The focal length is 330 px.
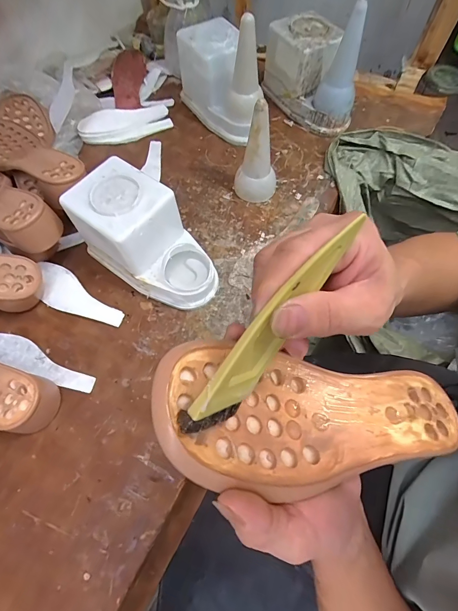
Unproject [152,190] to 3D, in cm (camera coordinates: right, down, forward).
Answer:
(-9.4, -14.1, 40.4)

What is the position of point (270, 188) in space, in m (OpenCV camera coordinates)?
(0.068, -0.194, 0.543)

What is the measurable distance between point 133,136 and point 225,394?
0.615 metres

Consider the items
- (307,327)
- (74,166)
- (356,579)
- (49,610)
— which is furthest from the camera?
(74,166)

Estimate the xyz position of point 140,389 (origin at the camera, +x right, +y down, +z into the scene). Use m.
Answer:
(-0.112, 0.107, 0.416)

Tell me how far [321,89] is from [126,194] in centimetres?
41.1

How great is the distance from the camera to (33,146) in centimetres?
52.6

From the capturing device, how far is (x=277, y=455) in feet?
0.641

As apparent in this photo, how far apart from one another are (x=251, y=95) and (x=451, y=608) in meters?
0.685

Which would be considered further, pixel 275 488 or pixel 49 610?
pixel 49 610

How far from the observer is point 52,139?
564 mm

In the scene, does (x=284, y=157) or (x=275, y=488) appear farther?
(x=284, y=157)

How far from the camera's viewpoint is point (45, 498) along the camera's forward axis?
366 millimetres

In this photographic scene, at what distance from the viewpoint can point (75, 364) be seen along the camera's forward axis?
0.431 metres

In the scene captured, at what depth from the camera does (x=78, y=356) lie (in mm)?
436

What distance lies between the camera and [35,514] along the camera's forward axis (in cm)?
35.9

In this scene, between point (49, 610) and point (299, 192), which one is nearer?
point (49, 610)

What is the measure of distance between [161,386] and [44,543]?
1.031ft

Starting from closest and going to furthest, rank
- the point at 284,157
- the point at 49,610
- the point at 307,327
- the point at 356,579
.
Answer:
1. the point at 307,327
2. the point at 356,579
3. the point at 49,610
4. the point at 284,157

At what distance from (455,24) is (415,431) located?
0.828 m

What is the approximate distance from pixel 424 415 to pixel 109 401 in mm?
340

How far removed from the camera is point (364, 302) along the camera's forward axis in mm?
171

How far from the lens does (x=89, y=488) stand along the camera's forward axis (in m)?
0.369
